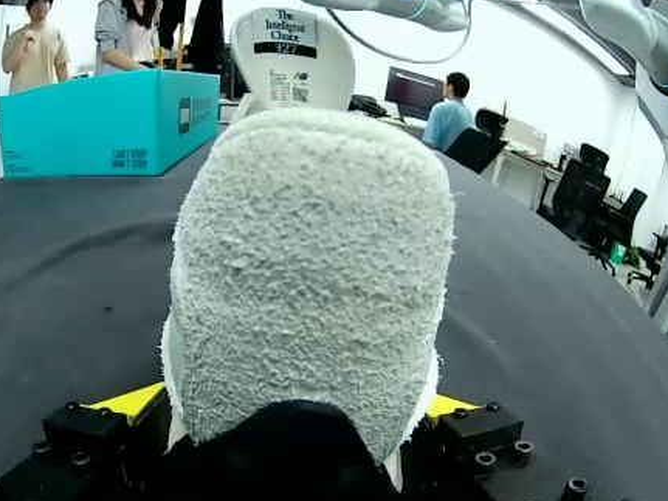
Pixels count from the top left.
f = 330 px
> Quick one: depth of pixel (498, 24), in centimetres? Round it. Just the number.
261
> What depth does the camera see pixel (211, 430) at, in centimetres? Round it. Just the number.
6
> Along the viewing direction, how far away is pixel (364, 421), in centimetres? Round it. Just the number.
6
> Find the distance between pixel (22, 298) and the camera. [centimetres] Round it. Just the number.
13
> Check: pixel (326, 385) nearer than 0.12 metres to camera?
yes
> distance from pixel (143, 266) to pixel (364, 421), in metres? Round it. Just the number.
0.19
